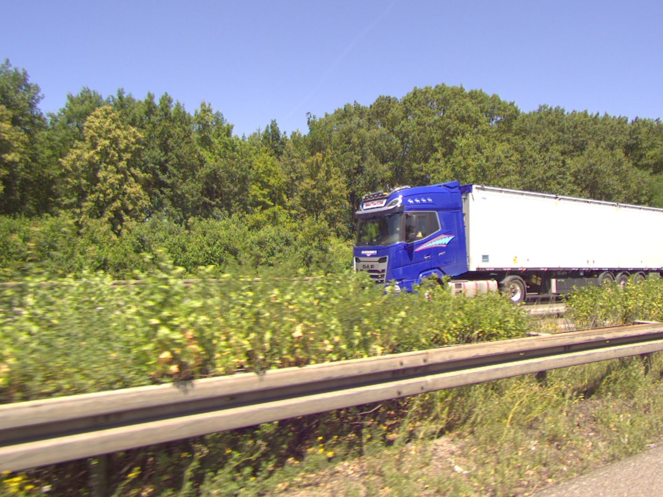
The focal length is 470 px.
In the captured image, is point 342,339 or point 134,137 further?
point 134,137

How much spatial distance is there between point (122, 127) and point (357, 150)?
2447 centimetres

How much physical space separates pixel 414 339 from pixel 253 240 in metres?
23.6

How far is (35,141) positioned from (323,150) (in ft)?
88.4

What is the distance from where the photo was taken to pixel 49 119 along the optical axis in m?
40.7

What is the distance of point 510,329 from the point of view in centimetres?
481

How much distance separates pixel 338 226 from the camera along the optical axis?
4557 centimetres

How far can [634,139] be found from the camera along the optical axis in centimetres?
6688

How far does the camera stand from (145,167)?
1576 inches

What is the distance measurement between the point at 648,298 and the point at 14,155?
3655 cm

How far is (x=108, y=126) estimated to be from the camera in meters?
35.1

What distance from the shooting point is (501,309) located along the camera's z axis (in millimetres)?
4827

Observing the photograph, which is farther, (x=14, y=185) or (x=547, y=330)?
(x=14, y=185)

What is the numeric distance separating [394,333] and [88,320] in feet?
7.42

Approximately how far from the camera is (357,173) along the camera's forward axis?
50.5 metres

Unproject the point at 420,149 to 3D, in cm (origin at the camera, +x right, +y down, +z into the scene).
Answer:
(1045, -1124, 5626)

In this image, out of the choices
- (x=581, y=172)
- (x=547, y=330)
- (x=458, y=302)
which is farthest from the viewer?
(x=581, y=172)

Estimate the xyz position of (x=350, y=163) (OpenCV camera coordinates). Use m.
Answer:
(2.05, -8.70, 50.68)

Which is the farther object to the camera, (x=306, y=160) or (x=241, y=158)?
(x=306, y=160)

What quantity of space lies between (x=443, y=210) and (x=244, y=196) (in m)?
29.9

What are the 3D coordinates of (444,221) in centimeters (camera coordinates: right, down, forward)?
(391, -91, 1651)

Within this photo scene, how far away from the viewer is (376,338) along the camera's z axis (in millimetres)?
3505

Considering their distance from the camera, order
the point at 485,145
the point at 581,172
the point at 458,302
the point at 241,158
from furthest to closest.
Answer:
the point at 581,172 > the point at 485,145 > the point at 241,158 > the point at 458,302
